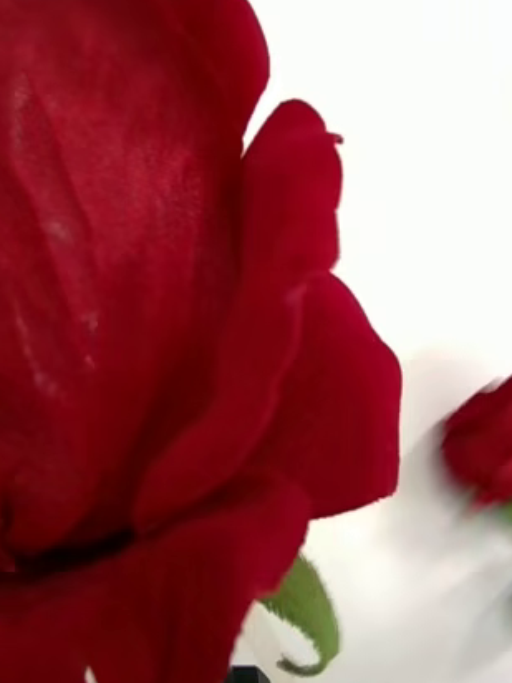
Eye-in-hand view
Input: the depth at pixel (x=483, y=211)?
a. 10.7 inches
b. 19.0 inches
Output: b. 19.0 inches
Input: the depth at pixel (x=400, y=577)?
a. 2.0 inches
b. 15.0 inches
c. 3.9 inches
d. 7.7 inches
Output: b. 15.0 inches
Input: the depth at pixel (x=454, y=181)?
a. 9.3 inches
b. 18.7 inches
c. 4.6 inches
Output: b. 18.7 inches
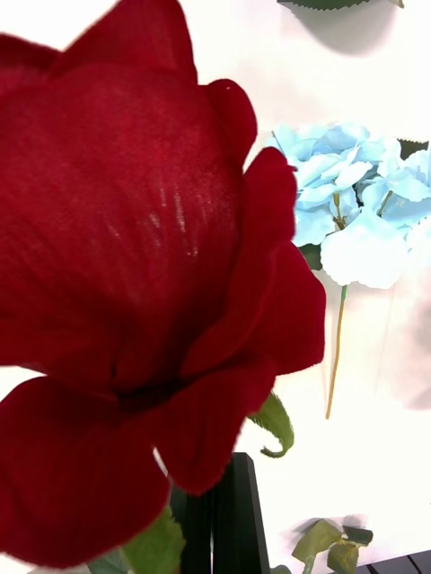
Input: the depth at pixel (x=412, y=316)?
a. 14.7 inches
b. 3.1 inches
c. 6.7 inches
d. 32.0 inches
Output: a. 14.7 inches
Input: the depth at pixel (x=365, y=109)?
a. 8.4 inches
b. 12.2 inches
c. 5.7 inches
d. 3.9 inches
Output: b. 12.2 inches
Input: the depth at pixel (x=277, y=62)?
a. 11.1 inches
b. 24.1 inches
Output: a. 11.1 inches
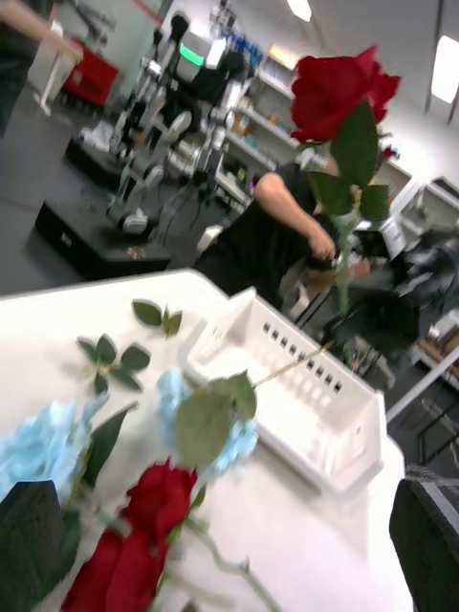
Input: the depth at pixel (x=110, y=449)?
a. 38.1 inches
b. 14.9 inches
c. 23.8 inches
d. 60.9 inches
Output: b. 14.9 inches
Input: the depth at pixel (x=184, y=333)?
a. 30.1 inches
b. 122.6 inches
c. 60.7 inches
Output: a. 30.1 inches
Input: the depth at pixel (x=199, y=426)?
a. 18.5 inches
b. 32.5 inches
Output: a. 18.5 inches
